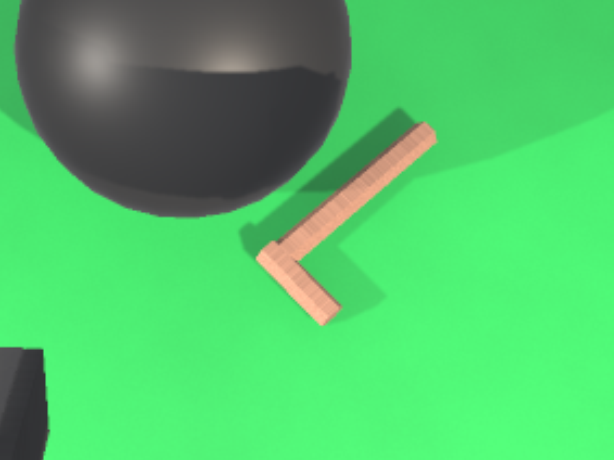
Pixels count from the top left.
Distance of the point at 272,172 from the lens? 175 millimeters
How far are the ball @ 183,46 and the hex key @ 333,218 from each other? 65 millimeters
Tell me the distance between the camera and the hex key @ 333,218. 209 millimeters
